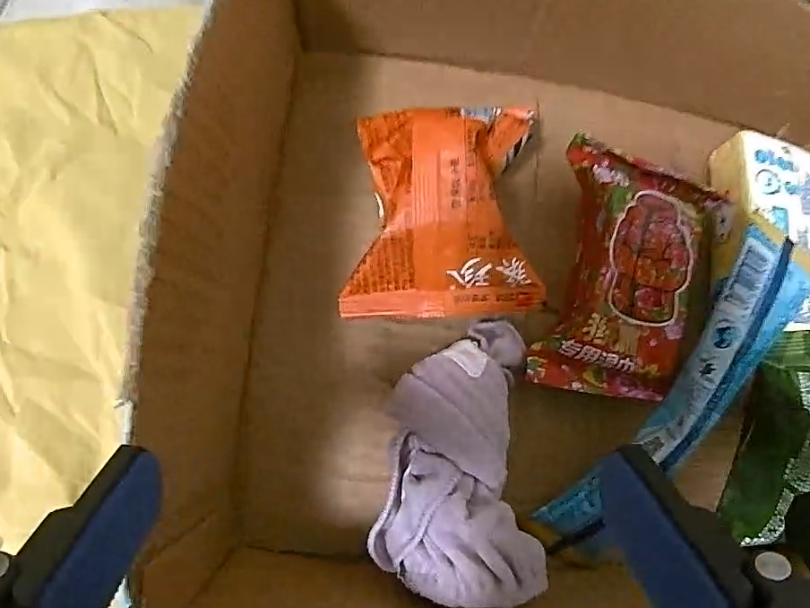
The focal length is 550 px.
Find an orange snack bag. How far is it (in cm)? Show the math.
Position in the image: (435, 219)
Endpoints: (442, 108), (442, 317)
Size in pixels = 317 - 108 = 209 px
Physical size: about 8.2 cm
Depth = focal length * physical size / size in pixels = 550 * 8.2 / 209 = 21.6 cm
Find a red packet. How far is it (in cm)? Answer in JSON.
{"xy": [633, 273], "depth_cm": 21.8}
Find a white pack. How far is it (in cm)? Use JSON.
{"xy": [796, 182], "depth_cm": 20.1}
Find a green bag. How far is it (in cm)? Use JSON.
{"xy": [803, 423], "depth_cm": 17.8}
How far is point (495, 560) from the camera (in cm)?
16.1
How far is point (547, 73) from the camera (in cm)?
25.2
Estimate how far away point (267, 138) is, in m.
0.218
